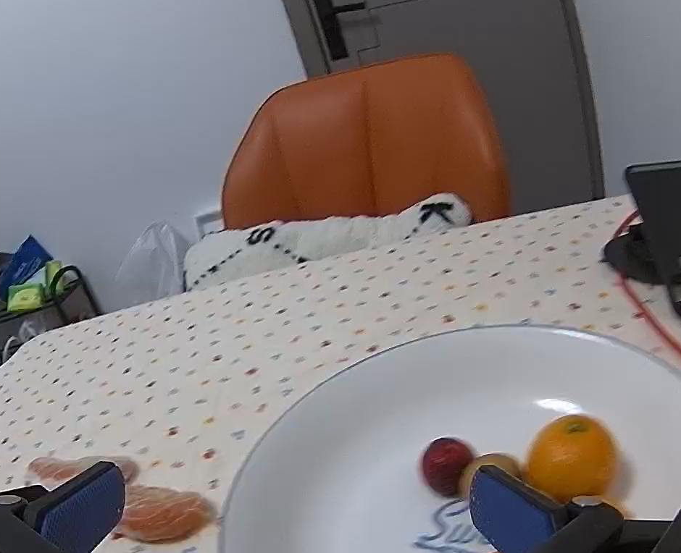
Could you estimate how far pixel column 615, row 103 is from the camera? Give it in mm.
1408 mm.
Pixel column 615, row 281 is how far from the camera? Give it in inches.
13.9 in.
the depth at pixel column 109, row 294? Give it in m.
1.909 m.
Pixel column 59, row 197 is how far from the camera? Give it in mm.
1760 mm.
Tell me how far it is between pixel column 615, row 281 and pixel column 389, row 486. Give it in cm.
23.2 cm.
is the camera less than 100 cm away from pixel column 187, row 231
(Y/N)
N.
